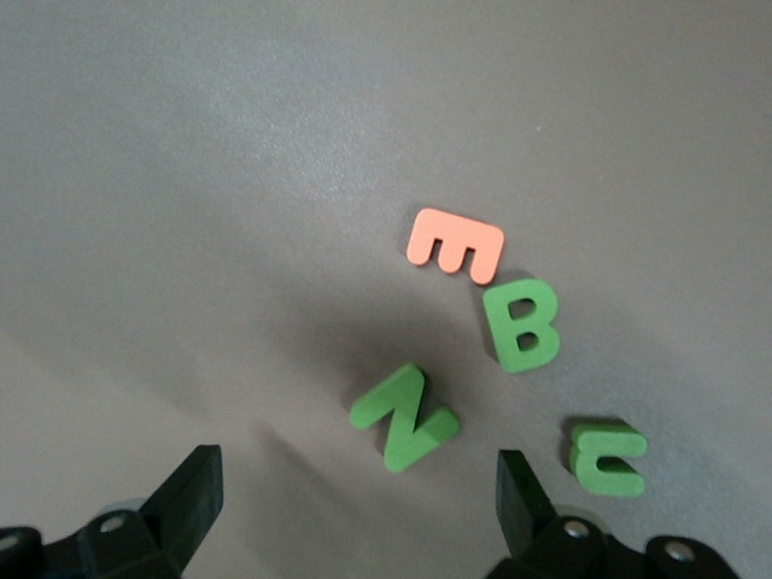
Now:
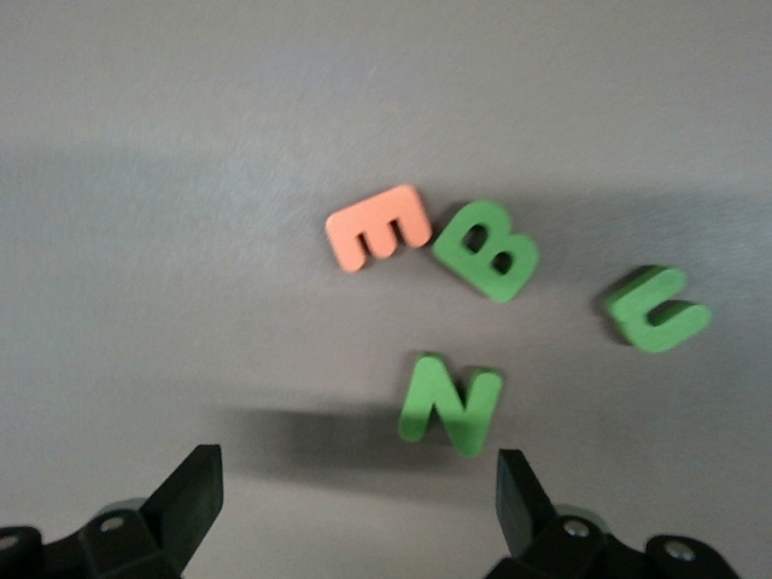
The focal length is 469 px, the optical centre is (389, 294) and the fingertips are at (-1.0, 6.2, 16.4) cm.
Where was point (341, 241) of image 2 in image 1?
[419, 234]
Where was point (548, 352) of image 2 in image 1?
[506, 433]
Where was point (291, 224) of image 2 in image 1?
[388, 191]
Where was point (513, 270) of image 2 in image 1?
[529, 353]
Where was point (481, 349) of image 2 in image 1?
[459, 394]
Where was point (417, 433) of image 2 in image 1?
[364, 423]
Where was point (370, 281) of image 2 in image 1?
[416, 280]
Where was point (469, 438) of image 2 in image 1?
[399, 456]
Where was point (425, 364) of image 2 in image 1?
[410, 374]
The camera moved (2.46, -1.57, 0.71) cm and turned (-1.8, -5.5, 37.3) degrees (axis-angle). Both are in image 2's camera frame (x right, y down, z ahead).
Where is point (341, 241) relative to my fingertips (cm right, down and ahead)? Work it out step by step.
Same point in image 1: (419, 234)
Lens distortion: small
With the camera's turn undone = (419, 234) rotated by (1.8, 5.5, -37.3) degrees = (414, 199)
Parallax in x = 414 - 341 = 73 px
Pixels from centre = 414 - 389 = 25 px
Depth = (focal length * move right - pixels from centre * move ahead) / parallax = (469 * 2.46 - 25 * 0.71) / 73 = (1153.74 - 17.75) / 73 = 1135.99 / 73 = 15.6 cm
Right of the camera = (x - centre x) * depth / focal length = (341 - 389) * 15.6 / 469 = -1.6 cm
Down from the camera = (y - centre y) * depth / focal length = (241 - 294) * 15.6 / 469 = -1.8 cm
Offset = (right, down, depth) - fingertips = (-1.6, -1.8, 15.6) - (-1.0, 6.2, 16.4) = (-0.6, -8.0, -0.8) cm
Between the fingers? no
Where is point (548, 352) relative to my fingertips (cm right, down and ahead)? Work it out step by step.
Same point in image 1: (506, 433)
Lens distortion: small
With the camera's turn undone = (506, 433) rotated by (1.8, 5.5, -37.3) degrees = (610, 306)
Parallax in x = 610 - 548 = 62 px
Pixels from centre = 610 - 389 = 221 px
Depth = (focal length * move right - pixels from centre * move ahead) / parallax = (469 * 2.46 - 221 * 0.71) / 62 = (1153.74 - 156.91) / 62 = 996.83 / 62 = 16.1 cm
Right of the camera = (x - centre x) * depth / focal length = (548 - 389) * 16.1 / 469 = 5.5 cm
Down from the camera = (y - centre y) * depth / focal length = (352 - 294) * 16.1 / 469 = 2.0 cm
Offset = (right, down, depth) - fingertips = (5.5, 2.0, 16.1) - (-1.0, 6.2, 16.4) = (6.5, -4.2, -0.3) cm
Between the fingers? no
